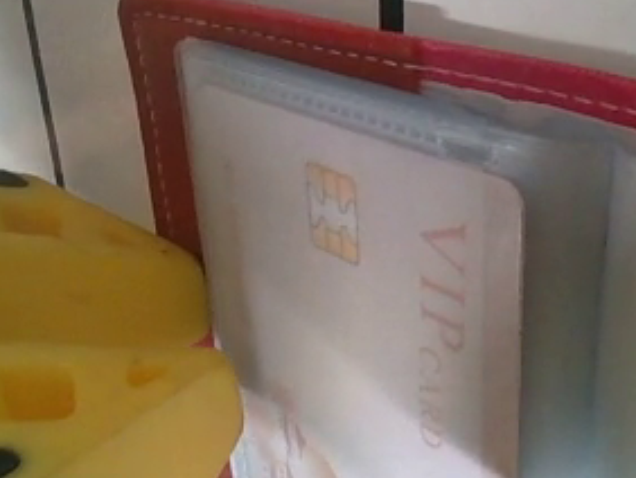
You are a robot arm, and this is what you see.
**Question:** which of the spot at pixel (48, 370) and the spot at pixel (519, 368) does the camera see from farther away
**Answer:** The spot at pixel (48, 370)

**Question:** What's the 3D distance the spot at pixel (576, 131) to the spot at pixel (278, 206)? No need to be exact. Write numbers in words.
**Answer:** Forty-four millimetres

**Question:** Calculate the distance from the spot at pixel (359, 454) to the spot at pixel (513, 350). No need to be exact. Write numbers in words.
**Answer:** Thirty-six millimetres

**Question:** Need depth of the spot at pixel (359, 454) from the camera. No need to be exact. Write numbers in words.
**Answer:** One hundred twenty millimetres

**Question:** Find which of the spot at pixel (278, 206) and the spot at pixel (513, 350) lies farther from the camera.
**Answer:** The spot at pixel (278, 206)

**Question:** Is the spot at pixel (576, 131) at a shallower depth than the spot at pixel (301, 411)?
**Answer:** Yes

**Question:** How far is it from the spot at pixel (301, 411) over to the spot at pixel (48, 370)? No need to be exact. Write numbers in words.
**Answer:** Thirty-five millimetres

